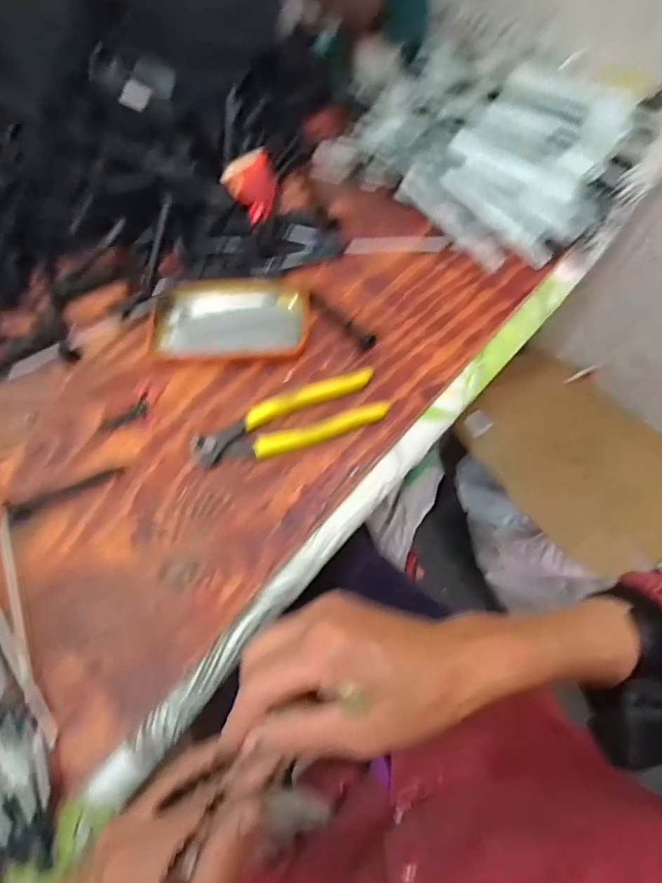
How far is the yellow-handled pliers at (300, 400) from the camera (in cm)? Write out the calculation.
Opposite edges: (201, 467), (385, 401)
True size parallel to the image plane ≈ 16.9 cm
Apparent size = √((385 − 201)² + (467 − 401)²) = 195 px
Focal length ≈ 490 px
Depth = focal length × true size ÷ apparent size = 490 × 16.9 ÷ 195 = 42.5 cm
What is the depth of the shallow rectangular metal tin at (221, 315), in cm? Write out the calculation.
Opposite edges: (154, 321), (310, 318)
True size parallel to the image plane ≈ 14.7 cm
Apparent size = √((310 − 154)² + (321 − 318)²) = 156 px
Depth = focal length × true size ÷ apparent size = 490 × 14.7 ÷ 156 = 46.2 cm
